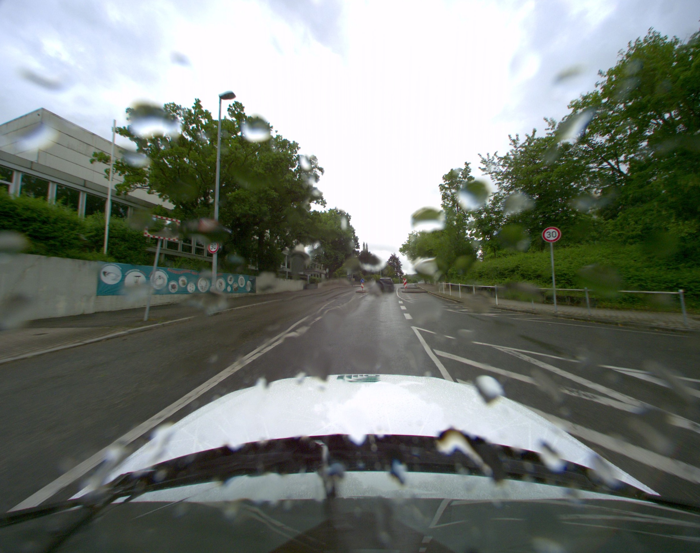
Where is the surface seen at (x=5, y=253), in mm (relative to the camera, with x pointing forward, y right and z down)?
(8665, -11567, -686)

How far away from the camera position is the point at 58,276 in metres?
9.86

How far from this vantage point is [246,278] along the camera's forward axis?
21480 mm

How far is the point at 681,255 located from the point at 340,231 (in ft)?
116

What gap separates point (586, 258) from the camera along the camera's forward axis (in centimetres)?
1266

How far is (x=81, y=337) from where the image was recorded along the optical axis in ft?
20.9

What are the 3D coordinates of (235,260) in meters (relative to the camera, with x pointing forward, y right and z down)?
(26.28, -12.00, -1.38)

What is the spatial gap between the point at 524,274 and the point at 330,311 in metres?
11.6

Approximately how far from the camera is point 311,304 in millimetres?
15578

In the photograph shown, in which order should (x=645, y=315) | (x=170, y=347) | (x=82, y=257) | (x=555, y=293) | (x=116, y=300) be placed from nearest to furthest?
(x=170, y=347)
(x=645, y=315)
(x=82, y=257)
(x=116, y=300)
(x=555, y=293)

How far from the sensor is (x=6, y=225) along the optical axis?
28.6 ft

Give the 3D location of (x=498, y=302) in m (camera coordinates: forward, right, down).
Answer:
(13.35, 7.31, 1.40)

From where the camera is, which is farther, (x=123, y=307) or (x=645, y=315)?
(x=123, y=307)

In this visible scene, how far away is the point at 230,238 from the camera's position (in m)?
18.0

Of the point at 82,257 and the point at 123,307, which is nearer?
the point at 82,257

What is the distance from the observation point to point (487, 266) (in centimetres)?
1895

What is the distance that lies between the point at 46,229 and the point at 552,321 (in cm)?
1811

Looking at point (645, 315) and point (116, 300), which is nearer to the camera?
point (645, 315)

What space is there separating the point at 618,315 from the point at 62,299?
20126mm

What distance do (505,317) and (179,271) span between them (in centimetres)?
1664

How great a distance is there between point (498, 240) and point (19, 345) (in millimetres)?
24942

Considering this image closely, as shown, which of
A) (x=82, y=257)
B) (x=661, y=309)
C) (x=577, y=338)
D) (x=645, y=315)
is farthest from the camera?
(x=82, y=257)

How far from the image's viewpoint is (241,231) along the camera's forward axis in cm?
2121
